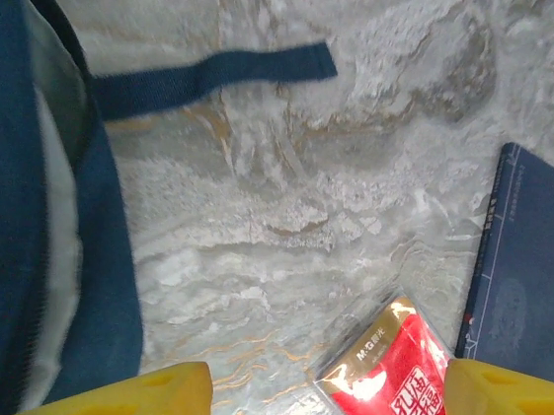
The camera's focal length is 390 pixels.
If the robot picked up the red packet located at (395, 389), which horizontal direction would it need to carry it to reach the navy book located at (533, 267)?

Right.

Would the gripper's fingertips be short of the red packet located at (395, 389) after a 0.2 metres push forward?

No.

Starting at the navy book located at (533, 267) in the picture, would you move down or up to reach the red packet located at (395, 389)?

Down.

